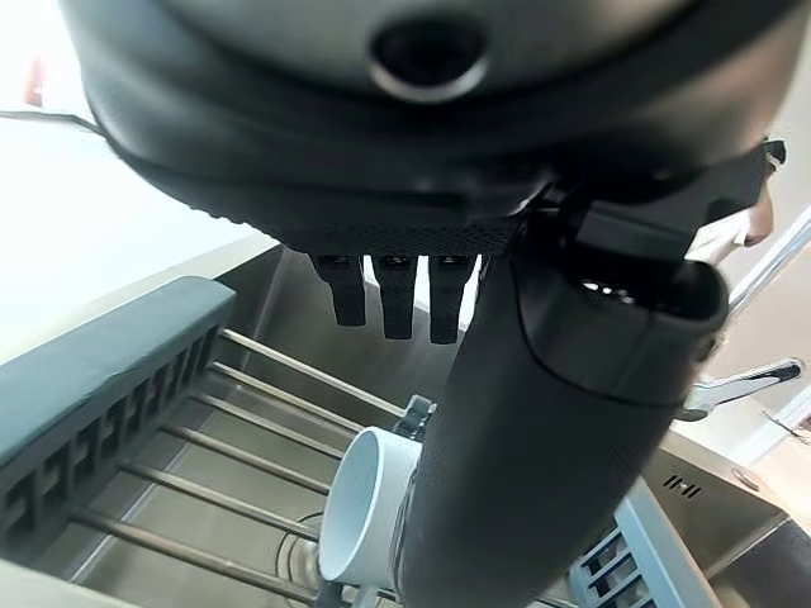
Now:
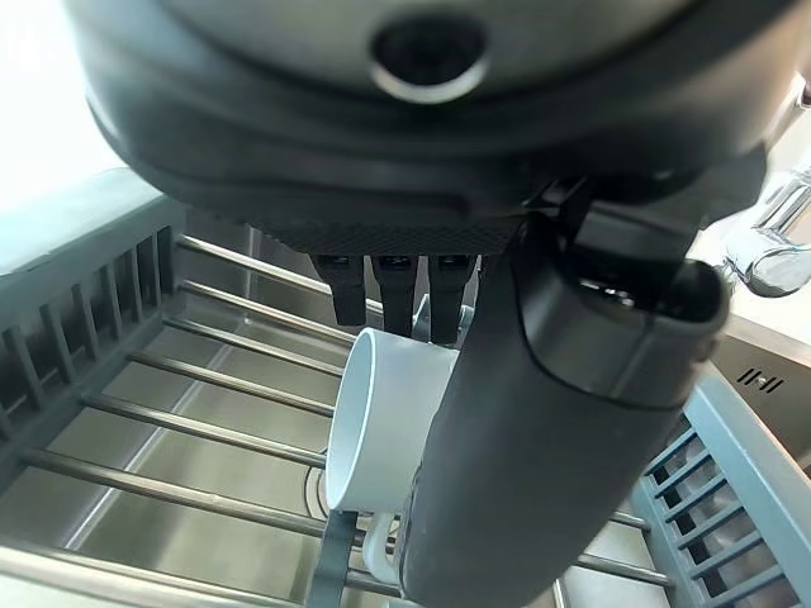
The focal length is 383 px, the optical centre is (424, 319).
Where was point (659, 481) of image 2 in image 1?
[593, 572]
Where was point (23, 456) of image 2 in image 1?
[71, 513]
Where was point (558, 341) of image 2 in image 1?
on the gripper
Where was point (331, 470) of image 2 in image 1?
[325, 545]
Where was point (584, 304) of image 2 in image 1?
on the gripper
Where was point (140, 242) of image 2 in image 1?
[200, 337]
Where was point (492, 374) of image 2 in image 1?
on the gripper
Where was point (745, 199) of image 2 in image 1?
on the gripper
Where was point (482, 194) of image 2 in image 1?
on the gripper
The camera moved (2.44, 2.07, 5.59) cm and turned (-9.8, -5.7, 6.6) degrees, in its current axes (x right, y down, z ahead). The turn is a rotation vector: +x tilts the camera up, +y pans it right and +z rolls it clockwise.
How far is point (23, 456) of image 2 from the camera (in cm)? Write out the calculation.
Match in image 1: (71, 513)
Lens distortion: small
Without the rotation = (71, 513) rotated by (9.8, 5.7, -6.6) degrees = (174, 457)
Shift in x = 174 - 23 = 151 px
Pixels from centre = 174 - 424 = -250 px
Depth = (focal length · move right - pixels from centre · move ahead) / shift = (383 · 2.44 - (-250) · 5.59) / 151 = (934.52 - (-1397.5)) / 151 = 2332.02 / 151 = 15.4 cm
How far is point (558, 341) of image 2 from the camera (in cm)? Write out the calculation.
Match in image 1: it moves with the camera, so can't triangulate
Depth by eye ≈ 6.6 cm
